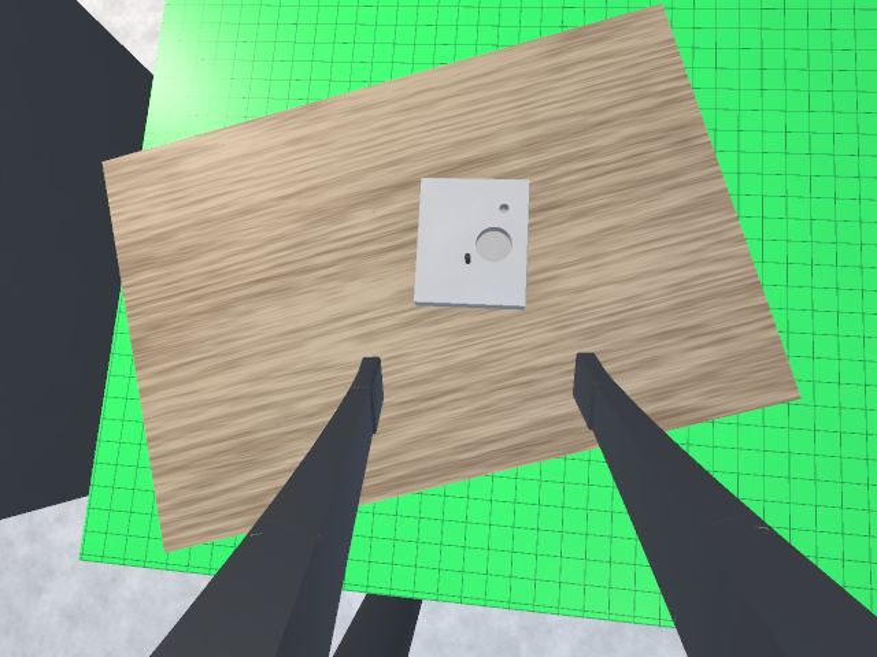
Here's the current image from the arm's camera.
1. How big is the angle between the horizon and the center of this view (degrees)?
about 82°
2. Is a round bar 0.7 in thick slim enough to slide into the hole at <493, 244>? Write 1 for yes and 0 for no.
1
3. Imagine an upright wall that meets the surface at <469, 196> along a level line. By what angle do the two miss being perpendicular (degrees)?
about 0°
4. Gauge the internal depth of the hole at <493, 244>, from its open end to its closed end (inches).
about 0.4 in
